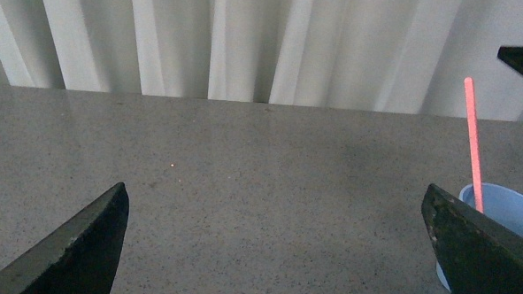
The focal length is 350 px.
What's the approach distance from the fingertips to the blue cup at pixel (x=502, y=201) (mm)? 184 millimeters in the pointing direction.
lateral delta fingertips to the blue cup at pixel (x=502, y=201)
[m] 0.252 meters right, more or less.
